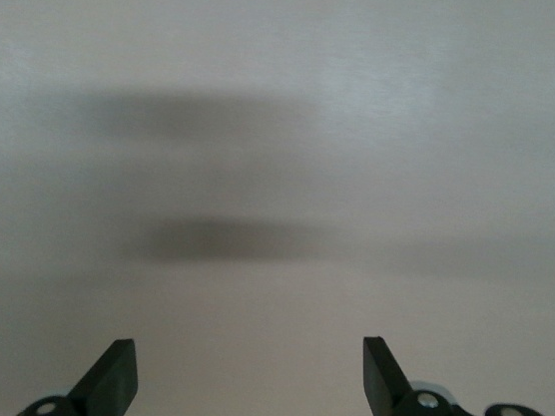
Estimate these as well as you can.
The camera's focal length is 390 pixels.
The distance from the camera to point (x=499, y=288) is 303 mm.
Relative to the camera, point (x=369, y=212) sits at a depth of 287 mm.
From the viewpoint of this photo, point (x=204, y=45) is 251 mm away.
The camera sees point (x=223, y=198) at a depth of 283 mm.
The depth of point (x=378, y=332) is 314 mm.
